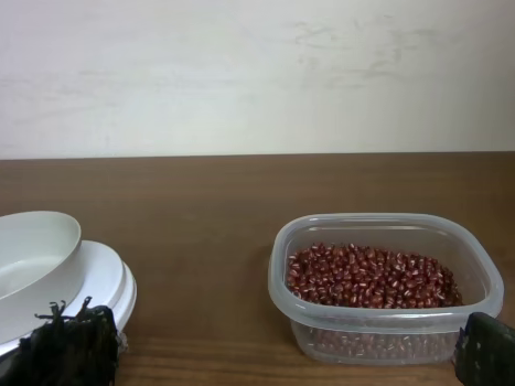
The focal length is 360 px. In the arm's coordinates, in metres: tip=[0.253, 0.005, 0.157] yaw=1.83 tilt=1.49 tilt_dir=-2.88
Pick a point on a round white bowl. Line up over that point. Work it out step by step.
Round white bowl: pixel (12, 270)
Spot straight below the gripper: below the image
Gap right in the image ~ -0.251 m
Gap up in the image ~ 0.171 m
Image right, in the arm's axes = (cos(yaw), sin(yaw)) = (cos(1.83), sin(1.83)) = (-0.256, 0.967)
Image up, in the arm's axes = (-sin(yaw), cos(yaw)) = (-0.967, -0.256)
Move = gap right * image right + gap up * image up = -0.251 * (-0.256, 0.967) + 0.171 * (-0.967, -0.256) = (-0.101, -0.286) m
Target = tip + move = (0.253, 0.005) + (-0.101, -0.286) = (0.152, -0.281) m
Length of the move = sqrt((-0.101)**2 + (-0.286)**2) = 0.303 m
Lined up before the move (within 0.02 m)? 0.303 >= 0.02, so no
